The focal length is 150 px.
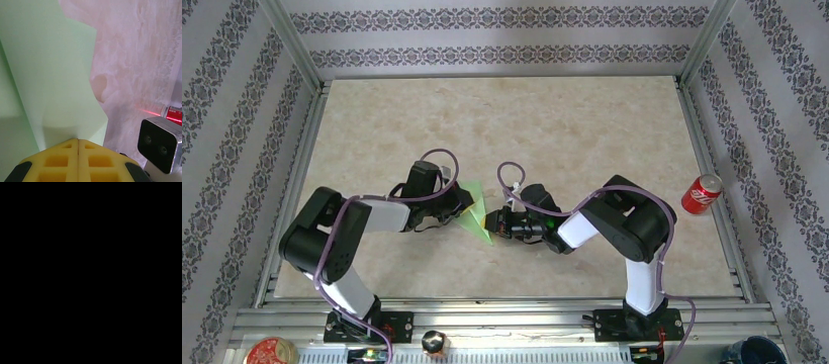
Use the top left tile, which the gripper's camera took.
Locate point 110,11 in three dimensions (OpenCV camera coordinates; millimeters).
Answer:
(15, -64, 123)

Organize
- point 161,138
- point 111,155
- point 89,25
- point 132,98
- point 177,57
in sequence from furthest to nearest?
point 177,57 > point 132,98 > point 161,138 > point 89,25 > point 111,155

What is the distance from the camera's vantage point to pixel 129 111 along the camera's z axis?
226mm

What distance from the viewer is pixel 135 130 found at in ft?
0.930

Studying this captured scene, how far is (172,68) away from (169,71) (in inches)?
1.94

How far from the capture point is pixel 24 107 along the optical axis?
7.5 cm

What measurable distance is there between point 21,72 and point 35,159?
0.132 ft

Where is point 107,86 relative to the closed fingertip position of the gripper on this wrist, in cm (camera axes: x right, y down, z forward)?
(2.4, -4.0, 5.5)

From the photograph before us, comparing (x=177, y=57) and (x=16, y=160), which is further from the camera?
(x=177, y=57)

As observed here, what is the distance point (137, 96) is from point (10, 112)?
0.205 m

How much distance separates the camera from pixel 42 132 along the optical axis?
3.28 inches

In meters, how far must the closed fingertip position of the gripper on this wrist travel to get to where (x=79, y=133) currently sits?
0.008

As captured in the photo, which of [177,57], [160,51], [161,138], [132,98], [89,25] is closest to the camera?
[89,25]

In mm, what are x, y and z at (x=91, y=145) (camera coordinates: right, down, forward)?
(0, 30, 82)

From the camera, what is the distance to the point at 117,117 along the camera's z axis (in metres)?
0.191

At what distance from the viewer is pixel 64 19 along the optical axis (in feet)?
0.277

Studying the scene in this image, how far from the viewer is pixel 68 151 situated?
73 millimetres

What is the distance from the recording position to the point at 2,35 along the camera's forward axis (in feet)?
0.195

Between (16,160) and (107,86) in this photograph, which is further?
(107,86)

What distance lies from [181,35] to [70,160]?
20.61 inches

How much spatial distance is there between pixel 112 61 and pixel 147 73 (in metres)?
0.130

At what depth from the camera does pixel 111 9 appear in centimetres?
12.3

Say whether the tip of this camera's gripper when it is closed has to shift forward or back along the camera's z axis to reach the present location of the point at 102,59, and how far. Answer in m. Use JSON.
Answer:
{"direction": "forward", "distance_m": 0.036}

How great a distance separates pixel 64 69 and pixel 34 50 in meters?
0.022

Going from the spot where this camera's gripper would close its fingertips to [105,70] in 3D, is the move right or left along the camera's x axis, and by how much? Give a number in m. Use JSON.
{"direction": "right", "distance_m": 0.021}

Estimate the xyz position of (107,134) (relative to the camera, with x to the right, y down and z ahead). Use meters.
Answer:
(0.019, 0.050, 0.176)

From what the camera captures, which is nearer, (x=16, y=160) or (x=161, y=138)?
(x=16, y=160)
